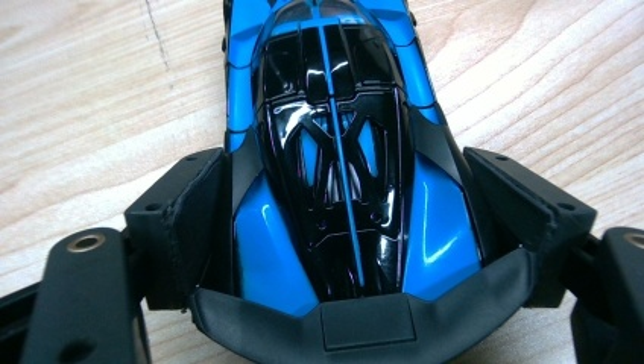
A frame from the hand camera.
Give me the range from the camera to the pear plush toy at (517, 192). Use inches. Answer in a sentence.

I can't spot any pear plush toy.

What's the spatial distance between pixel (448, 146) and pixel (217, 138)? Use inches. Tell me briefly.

Around 3.2 inches.

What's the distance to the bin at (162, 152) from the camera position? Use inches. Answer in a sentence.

I can't tell, because I don't see any bin.

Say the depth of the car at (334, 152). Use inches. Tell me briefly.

Looks like 3.0 inches.

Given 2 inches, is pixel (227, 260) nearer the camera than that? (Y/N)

N.

